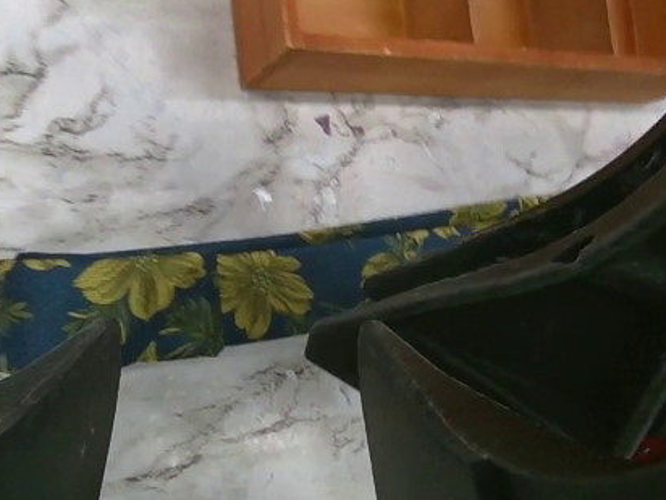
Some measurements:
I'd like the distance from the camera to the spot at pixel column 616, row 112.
It's about 38.4 cm away.

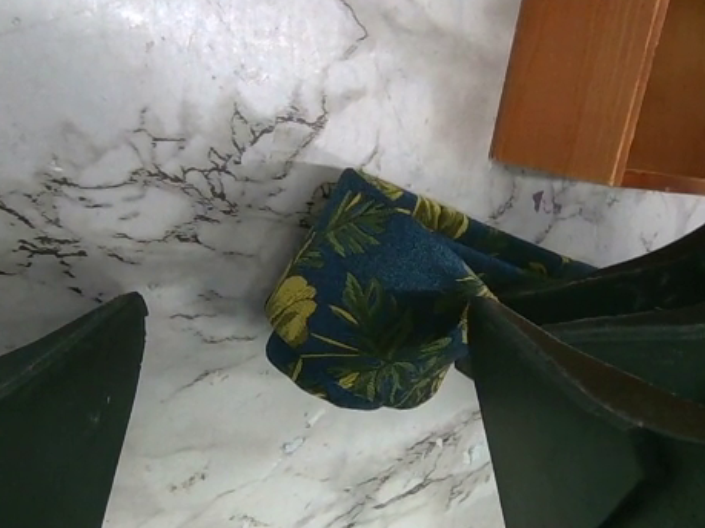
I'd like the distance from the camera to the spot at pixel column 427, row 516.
It's about 27.7 cm away.

